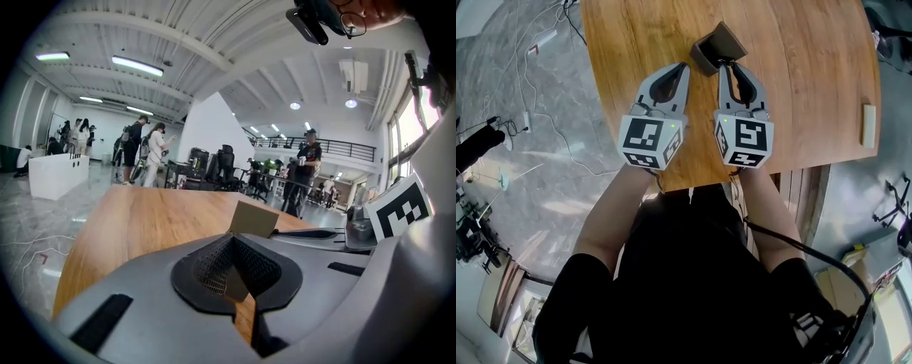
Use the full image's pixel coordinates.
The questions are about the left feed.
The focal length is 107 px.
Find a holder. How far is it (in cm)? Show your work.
Pixel: (252, 217)
Endpoints: (233, 216), (273, 228)
Apparent size = √((273 - 233)² + (228 - 216)²) = 42 px
Real size ≈ 7.7 cm
Depth = focal length × real size / apparent size = 107 × 7.7 / 42 = 19.6 cm
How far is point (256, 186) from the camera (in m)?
2.510
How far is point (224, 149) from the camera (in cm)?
204.6
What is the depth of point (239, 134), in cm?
461.3
